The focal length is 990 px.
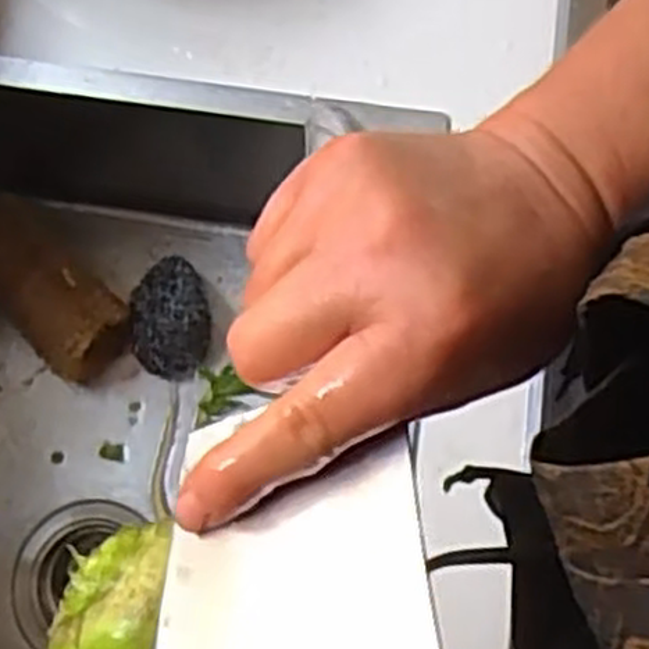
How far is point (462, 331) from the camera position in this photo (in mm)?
251

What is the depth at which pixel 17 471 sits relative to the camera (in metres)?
0.742

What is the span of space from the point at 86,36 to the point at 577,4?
31.0 cm

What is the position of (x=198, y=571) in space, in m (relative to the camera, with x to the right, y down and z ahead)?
(-0.034, 0.064, 0.271)

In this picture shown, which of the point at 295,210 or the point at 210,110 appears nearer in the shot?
the point at 295,210

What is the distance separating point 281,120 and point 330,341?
1.128 ft

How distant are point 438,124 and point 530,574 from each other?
319 mm

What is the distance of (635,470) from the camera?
0.236 metres

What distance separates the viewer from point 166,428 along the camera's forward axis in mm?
751

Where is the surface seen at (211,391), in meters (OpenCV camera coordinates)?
(-0.084, 0.047, 0.738)

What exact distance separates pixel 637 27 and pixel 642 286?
98 millimetres

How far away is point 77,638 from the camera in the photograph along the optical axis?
0.279 m

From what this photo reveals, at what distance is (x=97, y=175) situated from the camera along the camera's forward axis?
2.445ft

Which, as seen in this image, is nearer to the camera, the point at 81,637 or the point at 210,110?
the point at 81,637

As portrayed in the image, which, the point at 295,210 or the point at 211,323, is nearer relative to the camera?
the point at 295,210

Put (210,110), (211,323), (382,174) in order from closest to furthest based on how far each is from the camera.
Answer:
(382,174) < (210,110) < (211,323)

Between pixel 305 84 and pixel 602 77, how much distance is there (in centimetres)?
30.8

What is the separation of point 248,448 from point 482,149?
113mm

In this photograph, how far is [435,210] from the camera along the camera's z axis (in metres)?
0.265

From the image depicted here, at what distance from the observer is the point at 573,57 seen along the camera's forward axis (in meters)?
0.311

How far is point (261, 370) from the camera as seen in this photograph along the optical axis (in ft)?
0.896

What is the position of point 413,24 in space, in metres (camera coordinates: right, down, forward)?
(0.055, -0.186, 0.598)

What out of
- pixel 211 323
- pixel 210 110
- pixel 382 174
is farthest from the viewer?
pixel 211 323
